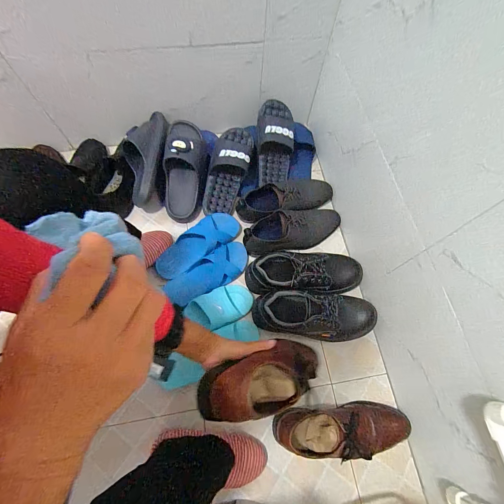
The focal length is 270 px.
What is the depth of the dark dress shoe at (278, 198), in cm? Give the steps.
Edge pixels: (236, 209), (331, 187)
True size across the line of sight ≈ 26.6 cm
Size in pixels = √((331 - 236)² + (209 - 187)²) = 98 px
Distance from the camera = focal length · true size / size in pixels = 270 · 26.6 / 98 = 73.3 cm
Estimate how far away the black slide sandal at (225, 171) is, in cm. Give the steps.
Edge pixels: (239, 127), (217, 213)
True size across the line of sight ≈ 24.7 cm
Size in pixels = √((239 - 217)² + (213 - 127)²) = 89 px
Distance from the camera = focal length · true size / size in pixels = 270 · 24.7 / 89 = 74.9 cm
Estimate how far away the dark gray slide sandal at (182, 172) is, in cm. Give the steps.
Edge pixels: (187, 121), (182, 223)
True size across the line of sight ≈ 28.2 cm
Size in pixels = √((187 - 182)² + (223 - 121)²) = 102 px
Distance from the camera = focal length · true size / size in pixels = 270 · 28.2 / 102 = 74.6 cm
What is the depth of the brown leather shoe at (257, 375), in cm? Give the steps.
Edge pixels: (198, 410), (317, 358)
True size across the line of sight ≈ 21.7 cm
Size in pixels = √((317 - 198)² + (410 - 358)²) = 130 px
Distance from the camera = focal length · true size / size in pixels = 270 · 21.7 / 130 = 45.1 cm
